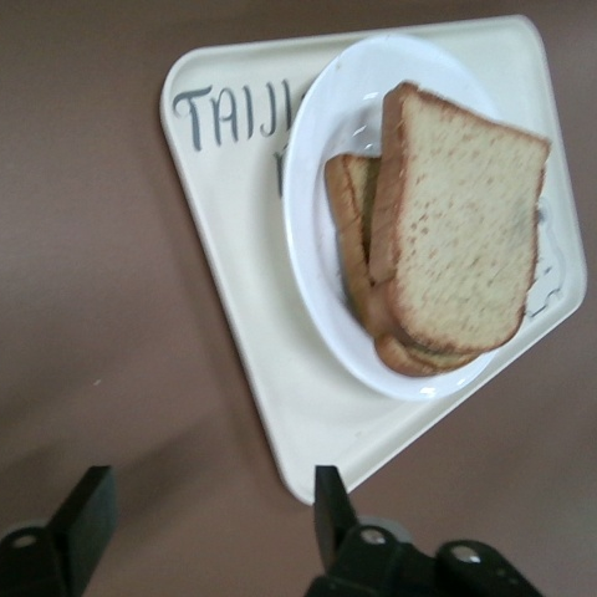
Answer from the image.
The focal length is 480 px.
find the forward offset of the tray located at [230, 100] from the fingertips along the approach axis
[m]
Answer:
Approximately 0.118 meters
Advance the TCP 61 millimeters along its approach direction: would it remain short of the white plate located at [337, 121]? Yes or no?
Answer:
Yes
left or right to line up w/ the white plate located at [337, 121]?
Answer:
Right
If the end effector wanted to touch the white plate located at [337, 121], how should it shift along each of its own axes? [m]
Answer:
Right: 0.065 meters; up: 0.158 meters; forward: 0.132 meters
